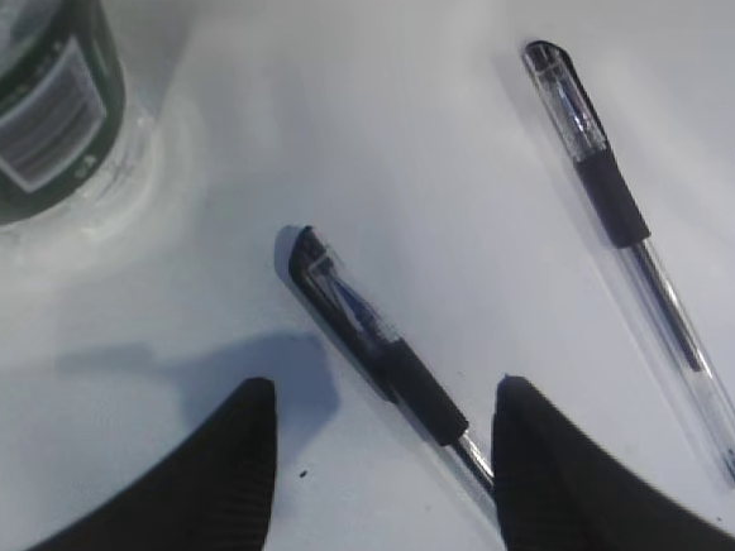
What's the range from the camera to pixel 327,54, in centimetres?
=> About 17.9 centimetres
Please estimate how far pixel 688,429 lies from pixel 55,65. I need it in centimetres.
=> About 19.1 centimetres
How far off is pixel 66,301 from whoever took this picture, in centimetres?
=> About 15.4 centimetres
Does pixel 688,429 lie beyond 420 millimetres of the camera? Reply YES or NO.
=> NO
